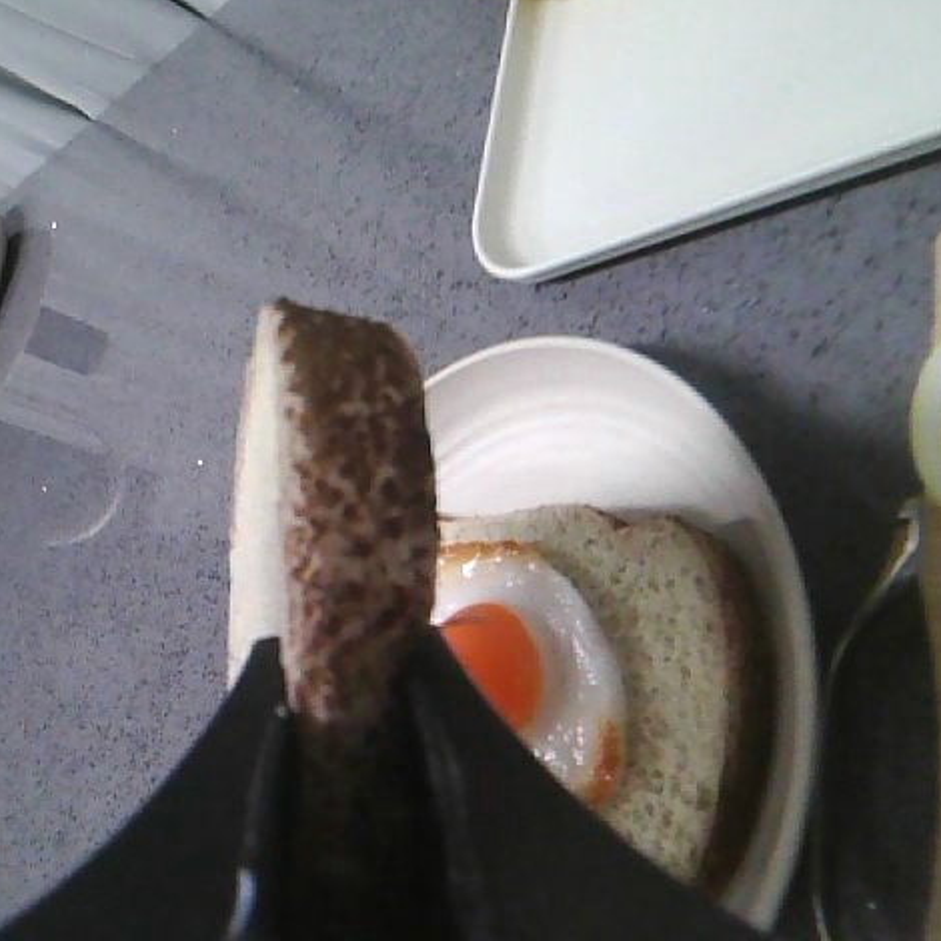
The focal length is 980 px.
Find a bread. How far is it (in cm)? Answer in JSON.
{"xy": [667, 591], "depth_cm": 21.7}
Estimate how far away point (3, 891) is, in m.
0.47
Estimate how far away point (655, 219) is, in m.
0.27
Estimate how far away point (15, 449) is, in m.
0.70
